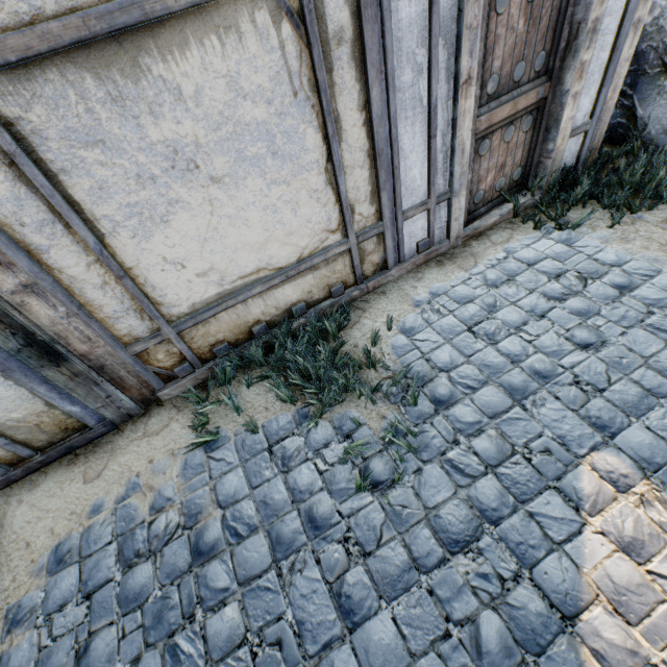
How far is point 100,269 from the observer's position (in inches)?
89.4

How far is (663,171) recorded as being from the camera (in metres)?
3.54

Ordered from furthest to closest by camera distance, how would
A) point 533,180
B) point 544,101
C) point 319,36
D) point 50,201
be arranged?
point 533,180 → point 544,101 → point 319,36 → point 50,201

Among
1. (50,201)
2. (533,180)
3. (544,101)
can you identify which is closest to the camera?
(50,201)

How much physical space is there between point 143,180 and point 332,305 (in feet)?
6.29

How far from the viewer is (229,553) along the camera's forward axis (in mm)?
2197

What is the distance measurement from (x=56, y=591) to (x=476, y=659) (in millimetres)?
2664

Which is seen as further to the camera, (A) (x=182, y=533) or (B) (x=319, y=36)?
(A) (x=182, y=533)

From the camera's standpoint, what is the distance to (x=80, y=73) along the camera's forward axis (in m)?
1.69

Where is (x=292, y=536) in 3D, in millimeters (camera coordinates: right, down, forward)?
(-271, 1332, 2191)

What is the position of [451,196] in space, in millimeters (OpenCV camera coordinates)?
(1169, -1354, 3295)

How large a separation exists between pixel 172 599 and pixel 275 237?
8.53 ft

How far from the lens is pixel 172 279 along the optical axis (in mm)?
2547

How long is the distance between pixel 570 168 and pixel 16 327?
5323 millimetres

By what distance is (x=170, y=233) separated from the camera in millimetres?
2344

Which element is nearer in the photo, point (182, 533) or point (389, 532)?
point (389, 532)

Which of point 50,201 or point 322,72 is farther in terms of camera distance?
point 322,72

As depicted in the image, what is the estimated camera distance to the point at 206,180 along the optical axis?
2250 millimetres

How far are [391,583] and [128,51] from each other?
10.6 feet

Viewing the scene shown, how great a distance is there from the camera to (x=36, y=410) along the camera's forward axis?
2631mm

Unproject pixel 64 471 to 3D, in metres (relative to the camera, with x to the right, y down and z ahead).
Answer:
(-2.33, 1.19, 2.88)

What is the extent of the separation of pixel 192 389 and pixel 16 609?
5.80 feet

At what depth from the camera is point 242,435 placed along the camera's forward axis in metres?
2.76
